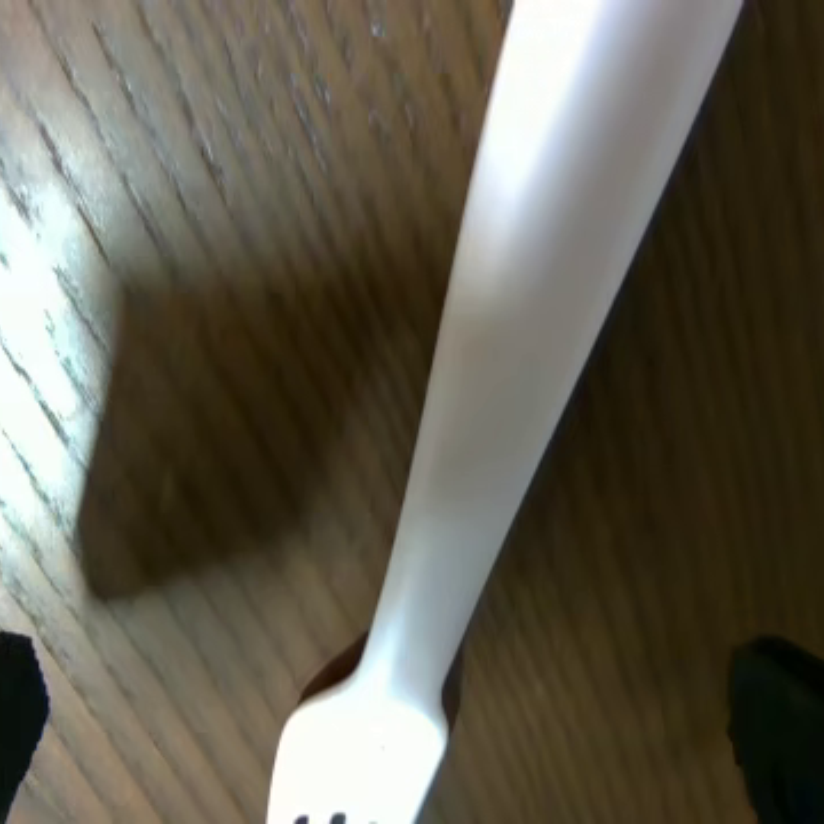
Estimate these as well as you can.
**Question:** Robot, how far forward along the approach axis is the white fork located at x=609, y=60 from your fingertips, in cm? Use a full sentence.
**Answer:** Measured along the approach axis, the fingertips are short of the white fork located at x=609, y=60 by 1.2 cm.

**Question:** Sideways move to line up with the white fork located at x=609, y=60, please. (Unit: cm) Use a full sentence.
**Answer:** To be in line with the white fork located at x=609, y=60, the fingertips should slide 2.5 cm right.

